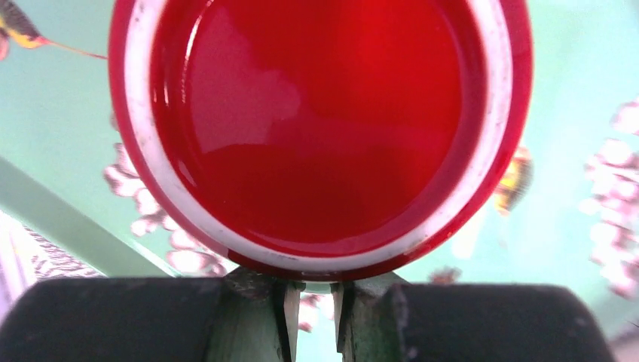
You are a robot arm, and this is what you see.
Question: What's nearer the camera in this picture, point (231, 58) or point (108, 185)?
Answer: I'd say point (231, 58).

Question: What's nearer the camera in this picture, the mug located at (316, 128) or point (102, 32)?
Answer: I'd say the mug located at (316, 128).

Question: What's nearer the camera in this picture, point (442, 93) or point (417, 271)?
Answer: I'd say point (442, 93).

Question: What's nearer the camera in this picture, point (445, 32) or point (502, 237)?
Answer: I'd say point (445, 32).

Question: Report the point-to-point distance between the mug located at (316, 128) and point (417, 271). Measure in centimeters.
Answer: Best guess: 15.2 centimeters.

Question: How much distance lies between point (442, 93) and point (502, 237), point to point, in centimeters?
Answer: Estimated: 15.7 centimeters.

